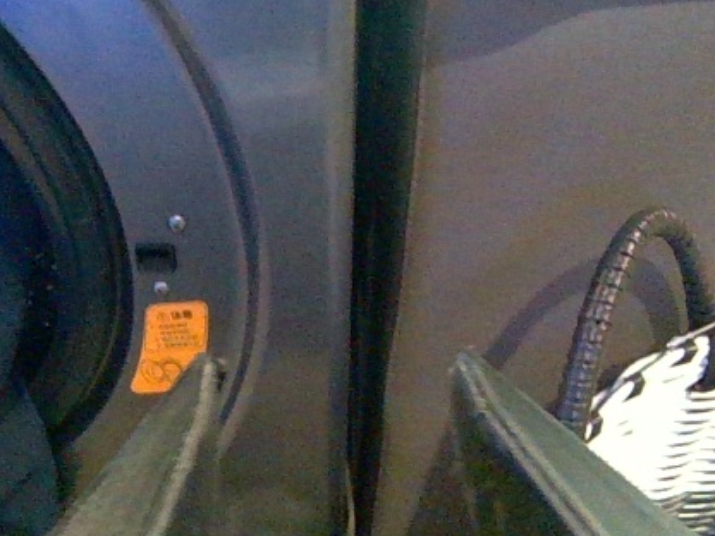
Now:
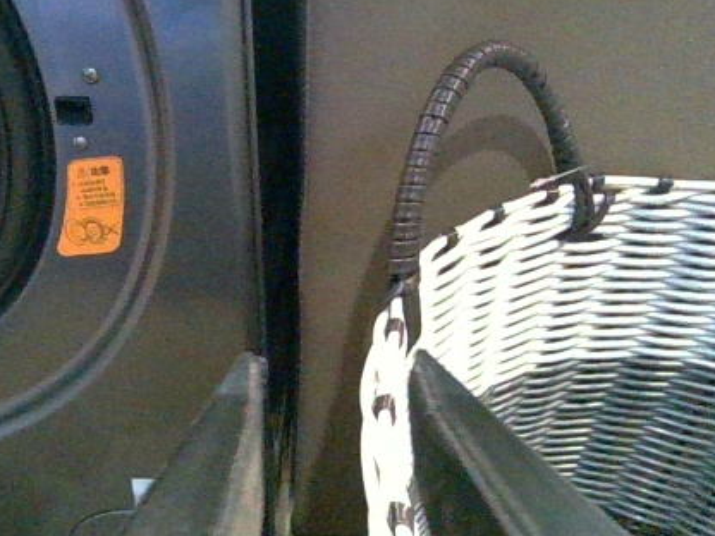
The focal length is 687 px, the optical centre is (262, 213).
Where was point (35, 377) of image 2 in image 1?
hidden
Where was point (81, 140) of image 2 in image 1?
[163, 285]
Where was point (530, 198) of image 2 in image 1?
[669, 358]
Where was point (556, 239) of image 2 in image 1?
[687, 391]
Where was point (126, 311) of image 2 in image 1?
hidden
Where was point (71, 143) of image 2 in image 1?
[151, 288]
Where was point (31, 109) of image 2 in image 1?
[108, 255]
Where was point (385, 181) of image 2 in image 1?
[490, 317]
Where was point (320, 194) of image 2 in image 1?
[416, 328]
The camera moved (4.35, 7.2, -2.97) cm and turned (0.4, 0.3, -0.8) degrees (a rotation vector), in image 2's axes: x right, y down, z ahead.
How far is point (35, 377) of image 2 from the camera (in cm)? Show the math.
Match in image 1: hidden, so can't triangulate
Estimated depth ≈ 43.8 cm
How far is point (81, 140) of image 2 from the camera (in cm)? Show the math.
Match in image 1: (163, 285)
Lens distortion: small
Corrected for the turn = (163, 285) rotated by (-0.4, -0.3, 0.8) degrees = (158, 288)
Parallax in y = 288 - 140 = 148 px
Pixels from centre = 288 - 213 = 75 px
Depth = (focal length × move down - pixels from centre × move ahead) / parallax = (687 × 7.2 - 75 × (-2.97)) / 148 = (4946.4 - (-222.75)) / 148 = 5169.15 / 148 = 34.9 cm
